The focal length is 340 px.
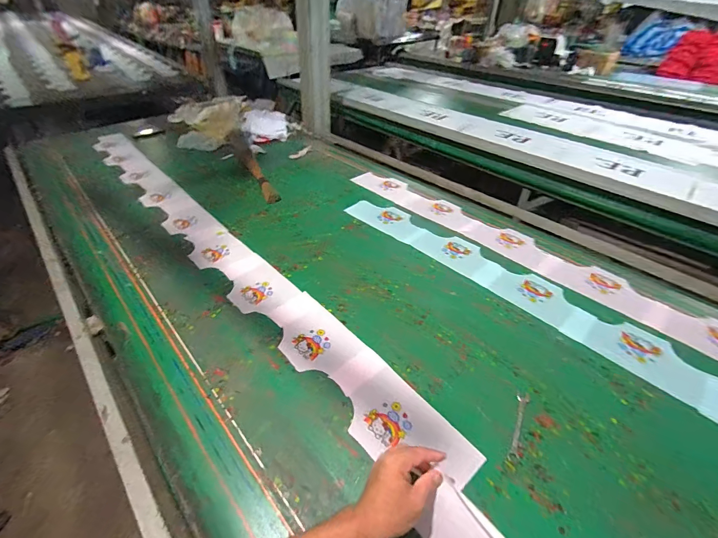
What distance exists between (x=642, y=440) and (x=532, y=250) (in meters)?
0.56

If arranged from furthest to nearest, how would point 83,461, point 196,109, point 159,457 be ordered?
point 196,109 → point 83,461 → point 159,457

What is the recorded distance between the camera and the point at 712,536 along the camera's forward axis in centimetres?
51.3

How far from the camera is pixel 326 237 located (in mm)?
1111

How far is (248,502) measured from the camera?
55.2 cm

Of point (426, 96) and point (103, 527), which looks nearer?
point (103, 527)

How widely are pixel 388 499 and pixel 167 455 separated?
41.1cm

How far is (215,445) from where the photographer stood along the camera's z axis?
61.2cm

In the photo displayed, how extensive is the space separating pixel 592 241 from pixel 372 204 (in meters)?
0.77

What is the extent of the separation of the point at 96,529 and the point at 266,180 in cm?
156.4

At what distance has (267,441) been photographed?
0.62 m

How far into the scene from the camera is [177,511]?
0.55 metres

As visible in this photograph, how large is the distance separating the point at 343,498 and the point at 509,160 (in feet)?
5.49

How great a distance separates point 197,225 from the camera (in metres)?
1.16

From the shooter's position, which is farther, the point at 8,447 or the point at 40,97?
the point at 40,97

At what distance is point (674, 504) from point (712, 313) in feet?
2.25

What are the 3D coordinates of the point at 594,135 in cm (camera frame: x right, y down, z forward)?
(130.9, -73.9, 186.2)

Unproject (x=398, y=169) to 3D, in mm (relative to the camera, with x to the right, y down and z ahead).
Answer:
(177, -445, 1495)

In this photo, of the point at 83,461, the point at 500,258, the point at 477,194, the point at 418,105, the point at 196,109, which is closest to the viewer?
the point at 500,258

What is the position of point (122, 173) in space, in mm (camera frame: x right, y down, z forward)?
(-996, -403, 1413)

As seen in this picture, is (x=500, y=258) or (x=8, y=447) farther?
(x=8, y=447)

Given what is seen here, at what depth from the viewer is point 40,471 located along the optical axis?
1.40 m

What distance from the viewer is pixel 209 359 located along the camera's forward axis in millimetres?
748
